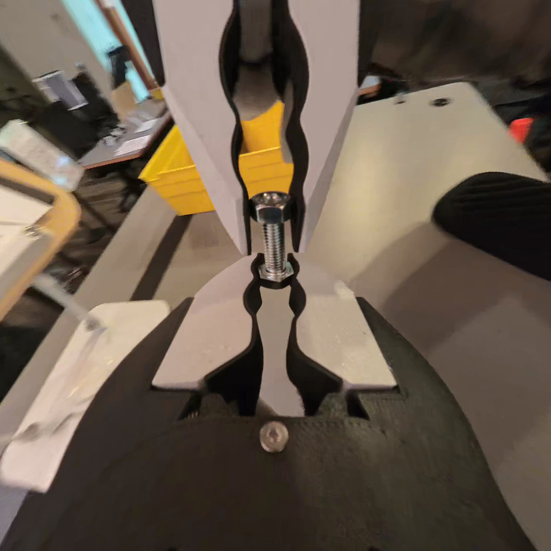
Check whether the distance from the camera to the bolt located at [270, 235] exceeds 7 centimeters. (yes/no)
Yes.
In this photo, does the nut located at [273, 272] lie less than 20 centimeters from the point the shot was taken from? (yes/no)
Yes.
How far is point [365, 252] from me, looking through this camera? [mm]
322 millimeters.
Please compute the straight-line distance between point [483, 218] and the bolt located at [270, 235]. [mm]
323 millimeters.
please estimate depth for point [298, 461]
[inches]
1.8 inches.
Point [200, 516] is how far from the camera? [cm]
3.9 centimeters.
